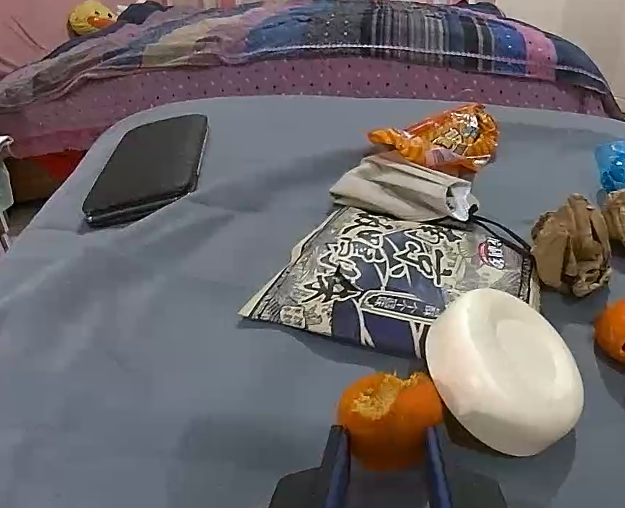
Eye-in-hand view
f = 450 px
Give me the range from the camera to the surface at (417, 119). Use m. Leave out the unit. 0.394
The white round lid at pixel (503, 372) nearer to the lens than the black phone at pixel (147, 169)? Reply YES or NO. YES
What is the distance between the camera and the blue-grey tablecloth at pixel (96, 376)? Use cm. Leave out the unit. 16.8
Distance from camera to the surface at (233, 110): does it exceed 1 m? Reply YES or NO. NO
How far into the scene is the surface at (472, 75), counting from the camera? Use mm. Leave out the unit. 1074
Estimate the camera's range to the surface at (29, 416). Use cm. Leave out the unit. 15.2
